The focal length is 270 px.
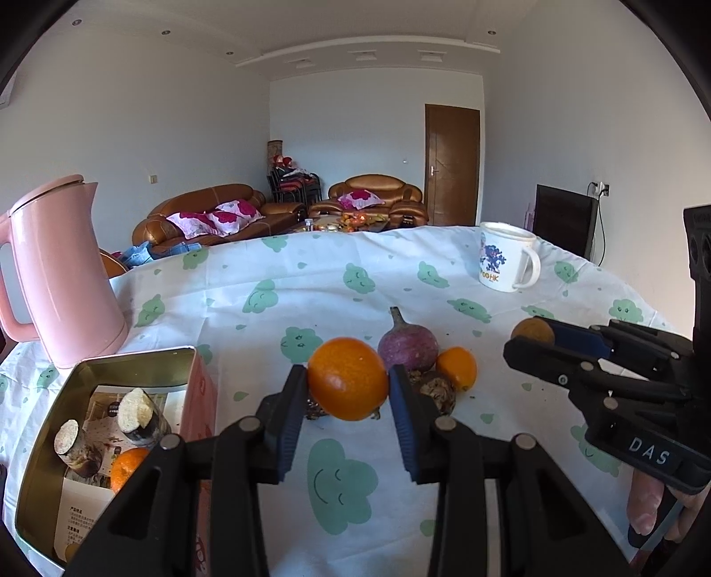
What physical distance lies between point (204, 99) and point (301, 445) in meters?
3.85

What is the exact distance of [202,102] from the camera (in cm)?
230.6

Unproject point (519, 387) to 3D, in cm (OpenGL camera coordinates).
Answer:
(15.7, -7.7, -20.4)

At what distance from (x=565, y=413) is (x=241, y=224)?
9.259 ft

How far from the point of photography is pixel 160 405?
0.611 ft

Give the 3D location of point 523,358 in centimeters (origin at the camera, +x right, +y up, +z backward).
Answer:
(8.9, -2.8, -11.5)

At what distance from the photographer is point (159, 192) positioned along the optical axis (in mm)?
2143

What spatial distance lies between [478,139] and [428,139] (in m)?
0.82

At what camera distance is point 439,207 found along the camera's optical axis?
12.997 feet

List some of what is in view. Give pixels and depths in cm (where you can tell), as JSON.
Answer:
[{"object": "orange", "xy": [128, 465]}, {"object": "table", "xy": [347, 479], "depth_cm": 14.6}, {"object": "metal tin", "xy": [48, 439]}, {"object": "pink kettle", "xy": [61, 270]}, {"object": "purple radish", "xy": [409, 346], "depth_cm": 20.7}, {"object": "white mug", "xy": [507, 256], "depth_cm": 35.4}]

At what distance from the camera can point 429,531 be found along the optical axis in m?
0.11

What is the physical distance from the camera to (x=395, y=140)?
3620mm

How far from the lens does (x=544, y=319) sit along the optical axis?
132 millimetres

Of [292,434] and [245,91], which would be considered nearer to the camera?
[292,434]

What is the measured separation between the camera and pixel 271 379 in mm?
228

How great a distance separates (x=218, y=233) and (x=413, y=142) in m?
3.19

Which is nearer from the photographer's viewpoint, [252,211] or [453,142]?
[252,211]

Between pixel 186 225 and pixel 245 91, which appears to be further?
pixel 245 91
